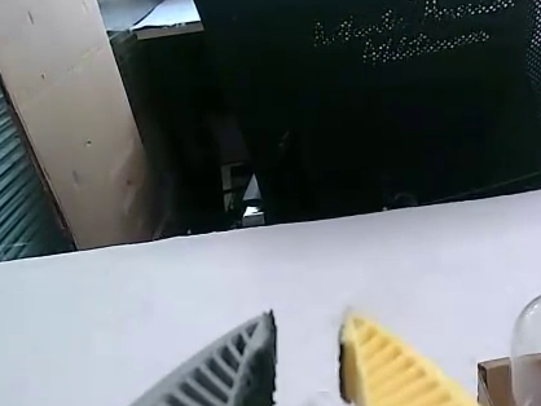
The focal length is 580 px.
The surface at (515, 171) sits 25.3 in from the camera.
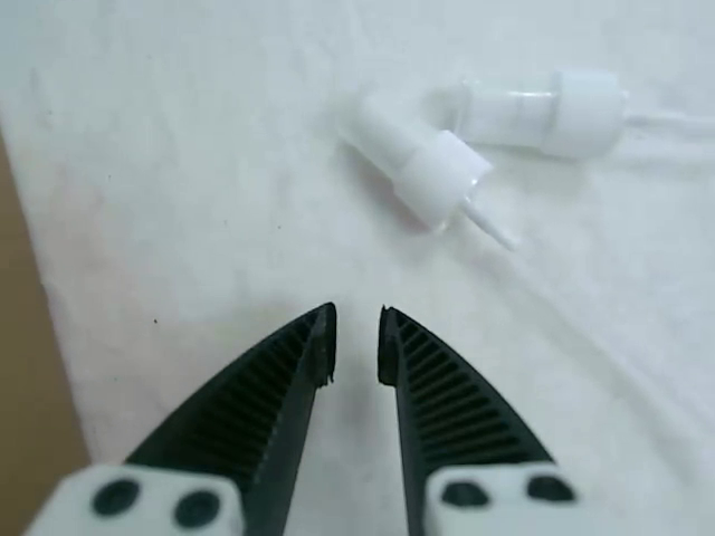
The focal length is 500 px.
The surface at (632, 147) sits 5.9 in from the camera.
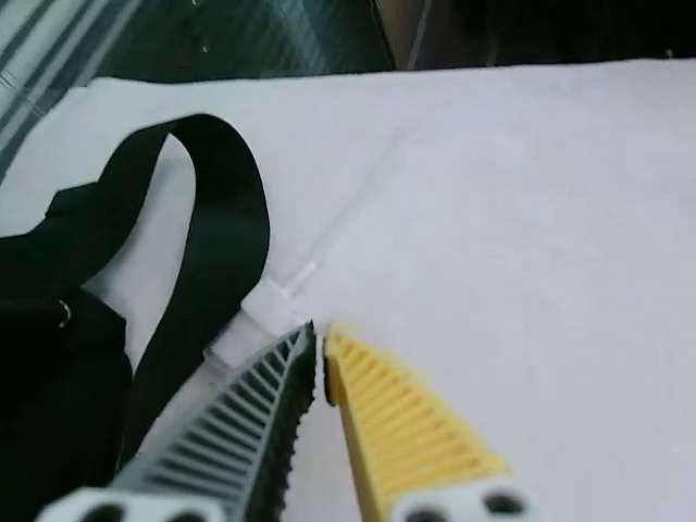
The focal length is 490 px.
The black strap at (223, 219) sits 9.1 in from the camera.
